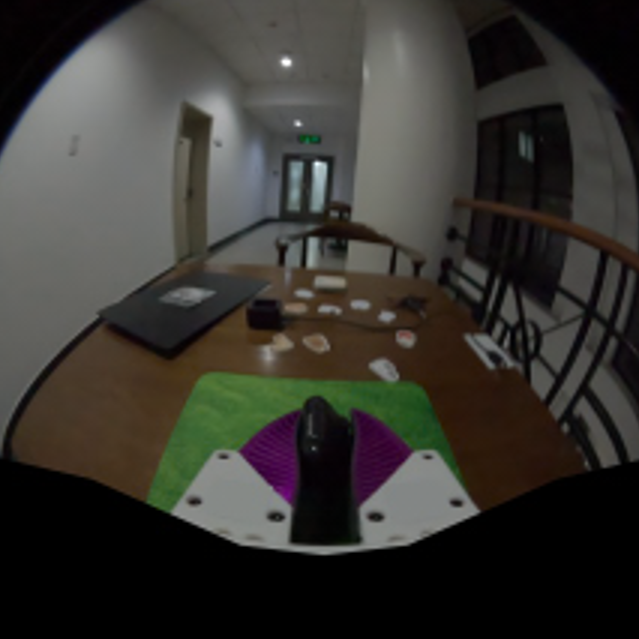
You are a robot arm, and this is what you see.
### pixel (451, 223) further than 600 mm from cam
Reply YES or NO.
YES

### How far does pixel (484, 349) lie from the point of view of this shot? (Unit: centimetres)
37.4

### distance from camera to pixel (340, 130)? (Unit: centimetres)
503.6

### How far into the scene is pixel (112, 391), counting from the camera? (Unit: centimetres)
22.4

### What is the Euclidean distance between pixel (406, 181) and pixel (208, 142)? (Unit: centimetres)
286.3

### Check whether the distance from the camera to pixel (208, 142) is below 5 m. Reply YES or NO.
YES

